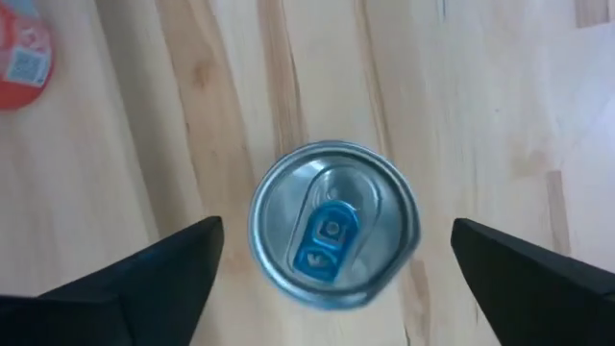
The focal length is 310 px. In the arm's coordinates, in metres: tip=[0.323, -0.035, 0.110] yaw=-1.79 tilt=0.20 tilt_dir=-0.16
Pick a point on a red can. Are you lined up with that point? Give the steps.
Red can: at (26, 51)
Going straight down, the gripper lands at: (327, 177)
Offset right in the picture ≈ -0.151 m
Offset up in the picture ≈ 0.074 m
Picture right, in the arm's axes = (cos(yaw), sin(yaw)) = (cos(-1.79), sin(-1.79)) = (-0.217, -0.976)
Picture up, in the arm's axes = (-sin(yaw), cos(yaw)) = (0.976, -0.217)
Move = offset right × picture right + offset up × picture up = -0.151 × (-0.217, -0.976) + 0.074 × (0.976, -0.217) = (0.105, 0.131) m
New position = tip + move = (0.323, -0.035) + (0.105, 0.131) = (0.428, 0.096) m
Distance to move = √(0.105² + 0.131²) = 0.168 m
Lined up (within 0.02 m)? 0.168 ≥ 0.02, so no
